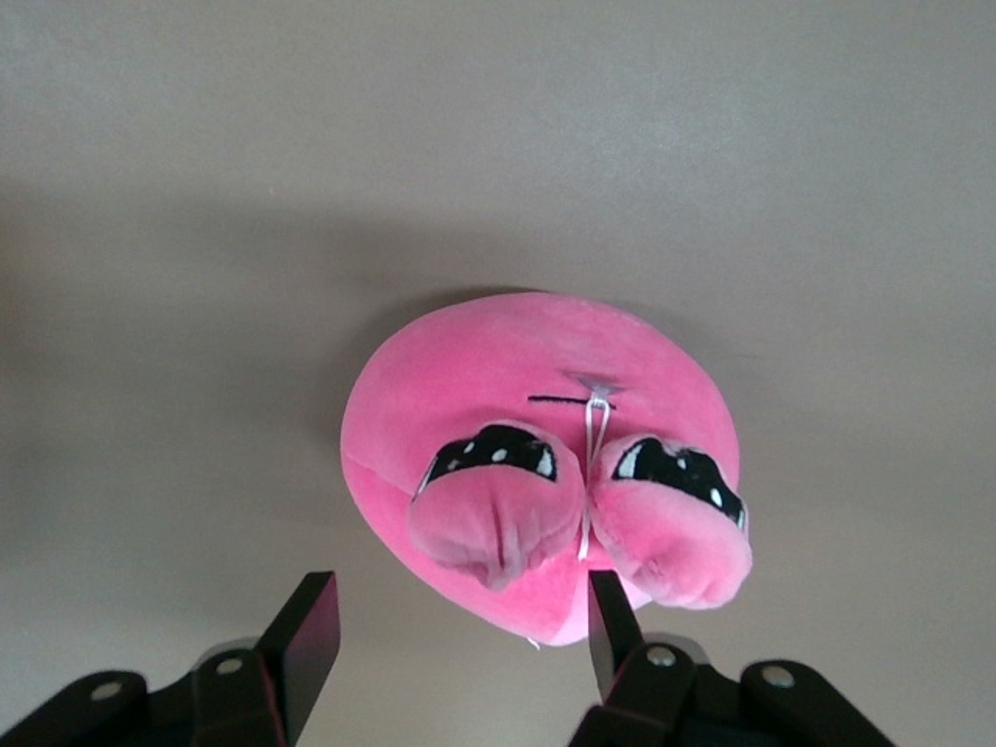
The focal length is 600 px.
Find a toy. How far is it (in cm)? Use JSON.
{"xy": [534, 442], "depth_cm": 19.6}
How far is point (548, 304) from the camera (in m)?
0.272
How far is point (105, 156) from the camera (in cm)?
31.6
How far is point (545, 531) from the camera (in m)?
0.180
